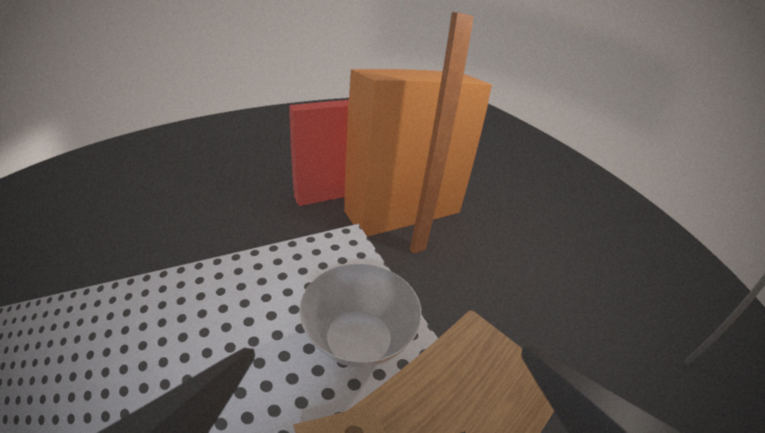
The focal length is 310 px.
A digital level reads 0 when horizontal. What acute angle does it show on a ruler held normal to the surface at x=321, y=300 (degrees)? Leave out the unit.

24

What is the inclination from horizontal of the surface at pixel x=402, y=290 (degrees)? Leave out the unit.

75

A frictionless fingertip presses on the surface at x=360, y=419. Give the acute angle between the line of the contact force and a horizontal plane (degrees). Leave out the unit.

90

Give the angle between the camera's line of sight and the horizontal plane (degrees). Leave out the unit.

37

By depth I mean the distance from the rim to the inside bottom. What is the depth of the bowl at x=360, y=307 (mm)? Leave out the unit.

74

